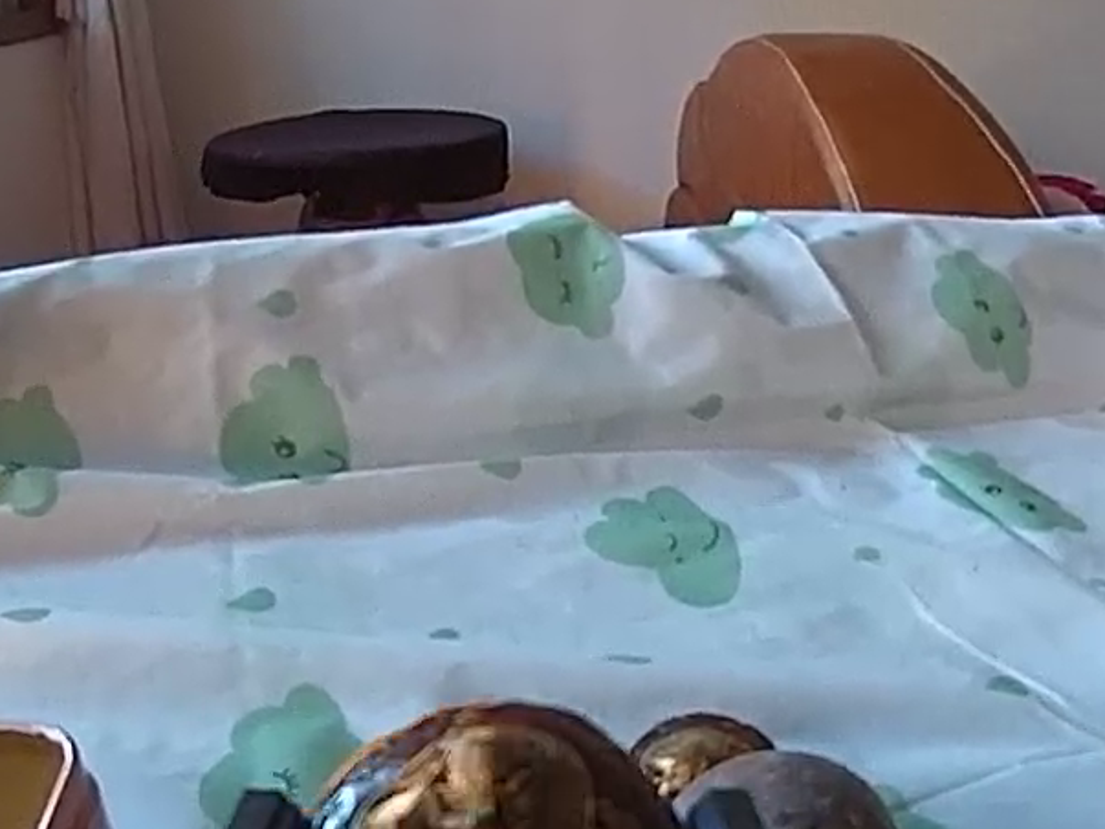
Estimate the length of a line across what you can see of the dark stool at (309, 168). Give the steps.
Actual span: about 57.4 cm
Opposite edges: (200, 168), (510, 168)
Apparent span = 510 - 200 = 310 px
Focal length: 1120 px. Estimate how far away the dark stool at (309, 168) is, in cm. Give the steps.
Distance from the camera = focal length * actual span / apparent span = 1120 * 57.4 / 310 = 207.4 cm
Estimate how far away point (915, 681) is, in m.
0.27
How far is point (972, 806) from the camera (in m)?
0.23
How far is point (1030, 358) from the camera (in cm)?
42.0
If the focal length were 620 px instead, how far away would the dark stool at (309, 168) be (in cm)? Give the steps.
Distance from the camera = focal length * actual span / apparent span = 620 * 57.4 / 310 = 114.8 cm
